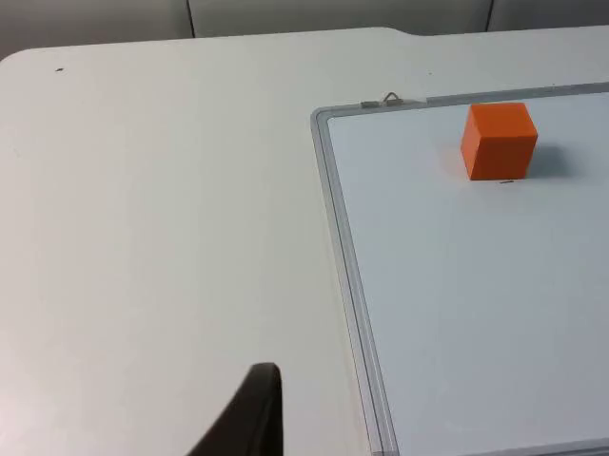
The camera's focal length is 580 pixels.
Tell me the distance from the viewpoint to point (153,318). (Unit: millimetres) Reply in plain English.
About 458 mm.
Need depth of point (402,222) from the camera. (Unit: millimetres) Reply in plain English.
The depth is 514 mm.
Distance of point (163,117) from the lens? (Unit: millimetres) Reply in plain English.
I'd say 630 mm.
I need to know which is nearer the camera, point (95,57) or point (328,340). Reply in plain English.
It looks like point (328,340) is nearer.
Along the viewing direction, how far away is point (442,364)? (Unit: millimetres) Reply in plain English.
422 mm.
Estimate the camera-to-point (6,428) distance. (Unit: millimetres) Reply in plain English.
Approximately 400 mm.
